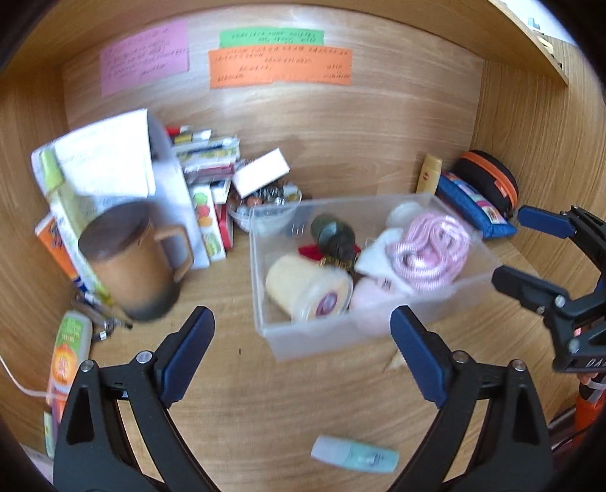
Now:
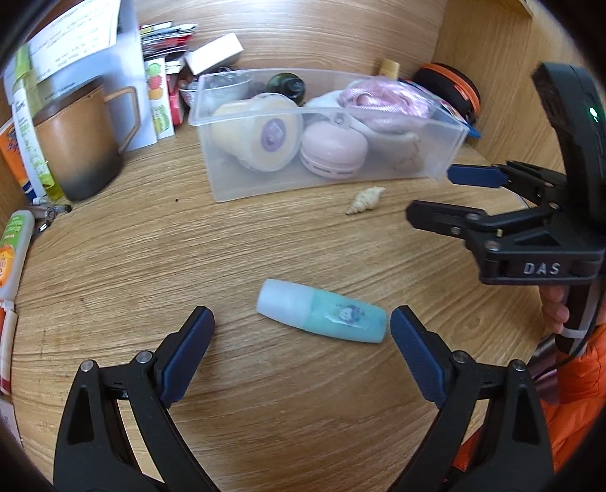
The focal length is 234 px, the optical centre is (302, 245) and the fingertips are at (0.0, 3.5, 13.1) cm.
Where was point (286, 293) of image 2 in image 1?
[332, 447]
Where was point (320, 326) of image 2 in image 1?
[352, 466]
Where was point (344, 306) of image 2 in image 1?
[370, 454]
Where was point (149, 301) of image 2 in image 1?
[227, 439]
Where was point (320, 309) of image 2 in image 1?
[353, 457]
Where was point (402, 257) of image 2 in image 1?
[422, 406]
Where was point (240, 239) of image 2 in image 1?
[297, 398]
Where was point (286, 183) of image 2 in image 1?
[336, 343]
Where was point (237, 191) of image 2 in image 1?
[293, 353]
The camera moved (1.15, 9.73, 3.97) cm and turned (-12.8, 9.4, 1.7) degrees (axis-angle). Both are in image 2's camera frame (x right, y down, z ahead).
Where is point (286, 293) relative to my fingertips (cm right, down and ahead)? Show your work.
Match in image 1: (332, 447)
Lens distortion: too large to triangulate
Depth by eye: about 12.1 cm
Right of the camera = (x - centre x) * depth / focal length = (286 - 302) * 12.1 / 234 = -0.8 cm
Down from the camera = (y - centre y) * depth / focal length = (293 - 245) * 12.1 / 234 = 2.5 cm
Offset = (right, down, depth) - fingertips = (-0.8, 2.5, 12.1) - (0.0, 3.5, 13.1) = (-0.8, -1.0, -1.0) cm
Between the fingers? maybe
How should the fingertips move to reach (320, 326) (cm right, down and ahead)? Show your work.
Match in image 1: (352, 466)
Lens distortion: too large to triangulate
Depth by eye: about 11.5 cm
Right of the camera: about 0.9 cm
Down from the camera: about 4.2 cm
Offset = (right, down, depth) - fingertips = (0.9, 4.2, 11.5) - (0.0, 3.5, 13.1) = (0.9, 0.7, -1.6) cm
Between the fingers? yes
